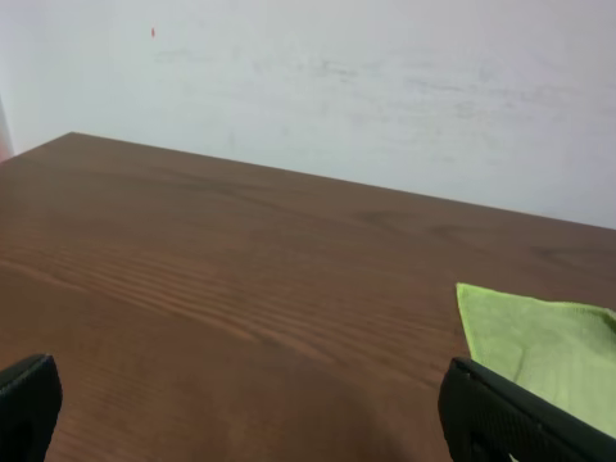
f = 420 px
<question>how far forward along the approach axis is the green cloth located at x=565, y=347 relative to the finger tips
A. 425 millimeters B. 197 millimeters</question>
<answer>B</answer>
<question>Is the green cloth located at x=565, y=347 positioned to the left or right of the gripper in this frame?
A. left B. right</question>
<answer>B</answer>
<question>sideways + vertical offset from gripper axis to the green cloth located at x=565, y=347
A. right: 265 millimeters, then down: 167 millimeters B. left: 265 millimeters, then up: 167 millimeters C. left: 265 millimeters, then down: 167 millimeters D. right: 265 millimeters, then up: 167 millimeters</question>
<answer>A</answer>
